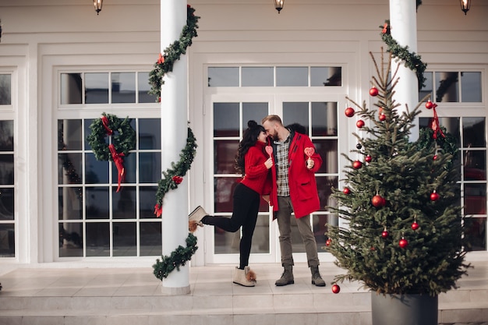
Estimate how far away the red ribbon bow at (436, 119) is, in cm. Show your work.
Endpoints: (433, 103), (442, 137)
Physical span ~ 37.6 cm
Span in the image = sqrt((442 - 433)**2 + (137 - 103)**2) = 35 px
Focal length ~ 550 px
Distance from the camera = focal length * physical span / span in the image = 550 * 37.6 / 35 = 590.9 cm
